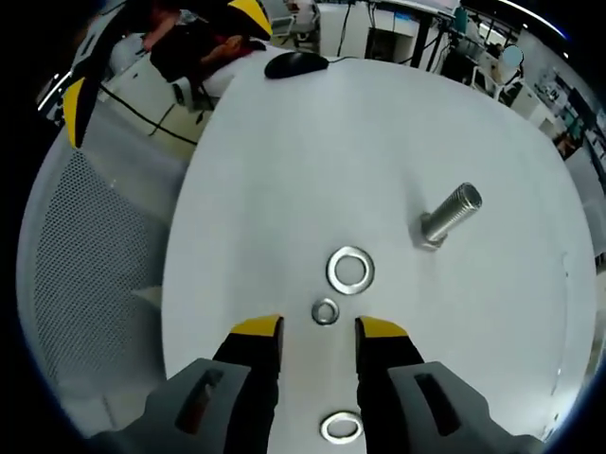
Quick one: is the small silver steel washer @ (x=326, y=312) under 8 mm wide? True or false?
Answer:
false
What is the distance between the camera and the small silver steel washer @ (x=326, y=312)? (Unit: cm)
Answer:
12.8 cm
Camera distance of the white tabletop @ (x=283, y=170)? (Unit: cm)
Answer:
17.3 cm
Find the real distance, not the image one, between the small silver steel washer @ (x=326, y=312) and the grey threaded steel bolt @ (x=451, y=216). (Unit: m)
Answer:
0.103 m
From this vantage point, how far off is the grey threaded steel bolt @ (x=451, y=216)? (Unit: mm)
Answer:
102 mm
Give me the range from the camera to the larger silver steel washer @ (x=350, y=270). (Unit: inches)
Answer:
5.4 in
